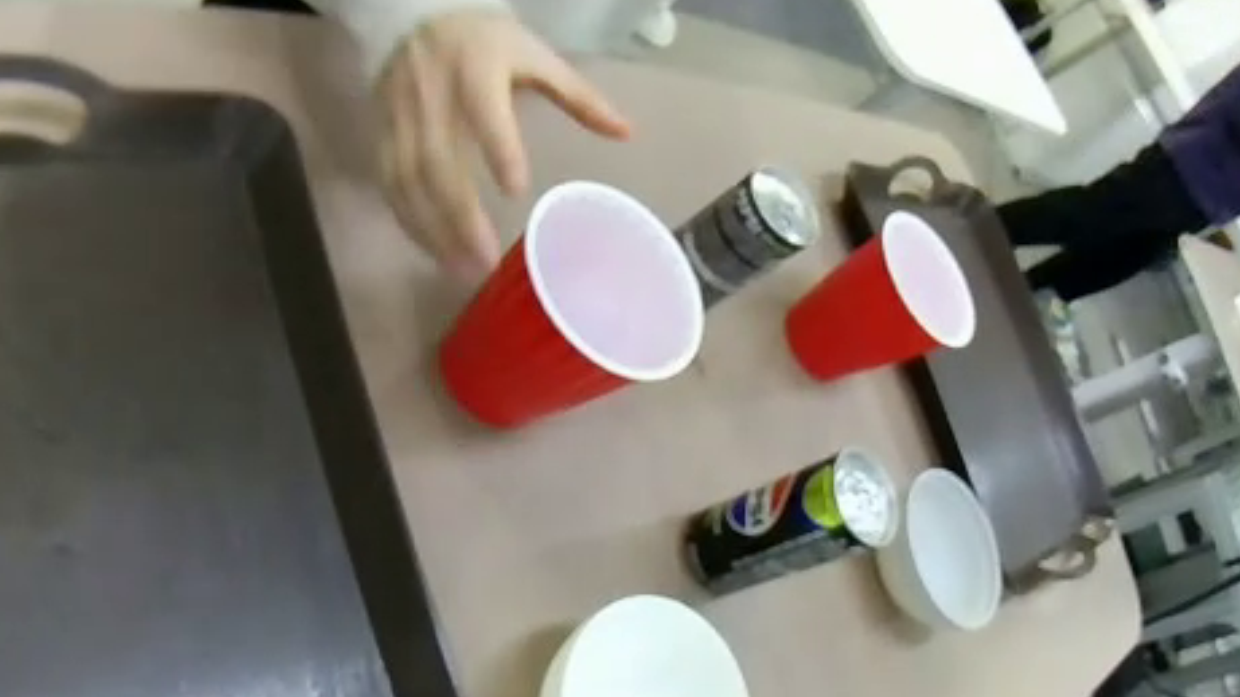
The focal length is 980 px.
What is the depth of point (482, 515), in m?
0.470
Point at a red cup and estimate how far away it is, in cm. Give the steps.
Pixel: (897, 302)
Opposite edges: (839, 266), (922, 354)
Apparent size = sqrt((922 - 839)**2 + (354 - 266)**2) = 121 px
Physical size ~ 8.0 cm
Distance from the camera = focal length * physical size / apparent size = 980 * 8.0 / 121 = 64.8 cm
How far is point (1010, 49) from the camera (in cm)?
145.6
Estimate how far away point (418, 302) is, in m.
0.486
